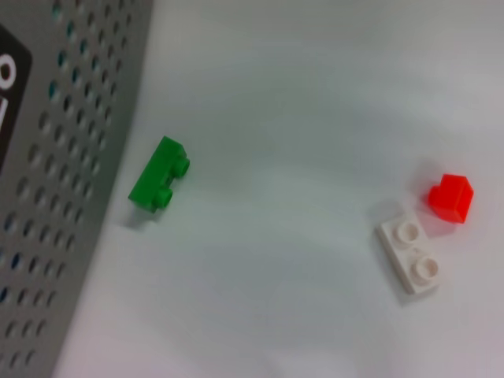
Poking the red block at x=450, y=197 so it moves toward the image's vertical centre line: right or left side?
Right
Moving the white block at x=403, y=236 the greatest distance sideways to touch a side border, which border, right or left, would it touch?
Left
